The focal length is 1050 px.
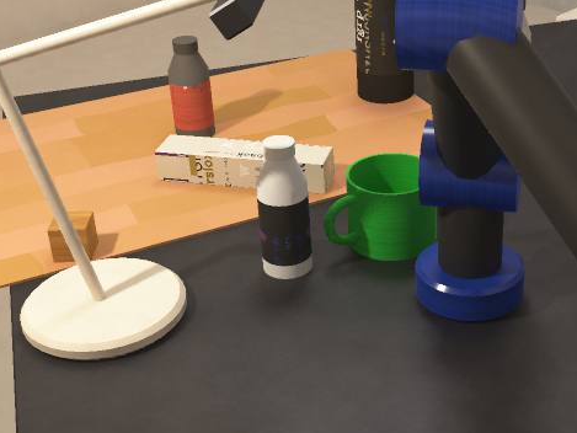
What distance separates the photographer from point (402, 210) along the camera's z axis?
40.18 inches

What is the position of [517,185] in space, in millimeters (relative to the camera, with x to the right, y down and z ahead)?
(196, -27, 887)

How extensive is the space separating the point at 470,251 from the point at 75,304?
365mm

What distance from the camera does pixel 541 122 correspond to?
0.690 metres

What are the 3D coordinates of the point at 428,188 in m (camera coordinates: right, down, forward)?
(0.121, -0.024, 0.903)

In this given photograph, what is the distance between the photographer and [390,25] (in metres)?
1.326

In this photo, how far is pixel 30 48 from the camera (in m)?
0.871

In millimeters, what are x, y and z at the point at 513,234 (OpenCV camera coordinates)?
(234, 19, 1077)

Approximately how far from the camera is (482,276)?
946 millimetres

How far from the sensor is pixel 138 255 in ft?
3.580

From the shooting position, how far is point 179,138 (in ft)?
4.047

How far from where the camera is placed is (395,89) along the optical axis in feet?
4.496

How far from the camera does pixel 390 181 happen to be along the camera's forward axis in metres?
1.103
